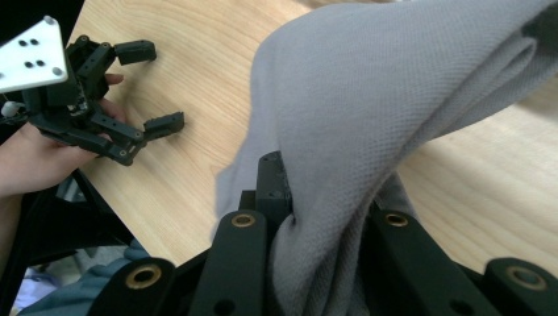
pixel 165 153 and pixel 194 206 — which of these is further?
pixel 165 153

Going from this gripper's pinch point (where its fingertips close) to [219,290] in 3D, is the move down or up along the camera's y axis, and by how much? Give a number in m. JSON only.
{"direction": "down", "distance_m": 0.018}

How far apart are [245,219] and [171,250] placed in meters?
0.27

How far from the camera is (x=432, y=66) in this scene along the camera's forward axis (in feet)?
0.21

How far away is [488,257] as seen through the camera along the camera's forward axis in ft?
0.60

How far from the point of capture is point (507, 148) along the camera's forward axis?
7.21 inches

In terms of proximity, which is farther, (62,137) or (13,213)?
(13,213)

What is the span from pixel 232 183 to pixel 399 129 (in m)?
0.22

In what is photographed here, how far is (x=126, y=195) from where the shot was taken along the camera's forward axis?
0.34 metres

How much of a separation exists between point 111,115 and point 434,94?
360mm

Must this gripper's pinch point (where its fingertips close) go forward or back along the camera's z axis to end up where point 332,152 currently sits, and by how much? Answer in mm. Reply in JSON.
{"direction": "back", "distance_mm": 40}

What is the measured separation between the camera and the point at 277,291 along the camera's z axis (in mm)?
64

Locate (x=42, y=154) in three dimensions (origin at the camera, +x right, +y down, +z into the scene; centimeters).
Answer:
(-23.8, -0.3, 28.6)

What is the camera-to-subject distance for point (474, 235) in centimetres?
18.8

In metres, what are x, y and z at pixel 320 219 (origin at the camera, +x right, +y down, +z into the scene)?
(0.009, 0.014, 0.065)

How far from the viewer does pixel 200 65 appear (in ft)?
0.99

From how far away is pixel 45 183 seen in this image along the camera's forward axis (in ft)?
0.98

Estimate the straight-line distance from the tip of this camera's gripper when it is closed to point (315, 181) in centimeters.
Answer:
3.8

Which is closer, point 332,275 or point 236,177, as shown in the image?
point 332,275

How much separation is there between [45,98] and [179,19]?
6.28 inches

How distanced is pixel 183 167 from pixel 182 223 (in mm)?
58

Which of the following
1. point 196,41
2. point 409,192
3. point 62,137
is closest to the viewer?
point 409,192

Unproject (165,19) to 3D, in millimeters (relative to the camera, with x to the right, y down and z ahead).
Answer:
(-132, -161, 331)

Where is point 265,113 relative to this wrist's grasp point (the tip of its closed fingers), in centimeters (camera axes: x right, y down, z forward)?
(-2.0, -4.4, 13.1)

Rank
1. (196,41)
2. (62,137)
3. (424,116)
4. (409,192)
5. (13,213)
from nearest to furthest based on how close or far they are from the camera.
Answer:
(424,116)
(409,192)
(62,137)
(196,41)
(13,213)

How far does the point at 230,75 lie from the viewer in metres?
0.28

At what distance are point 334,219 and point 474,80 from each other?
1.76 inches
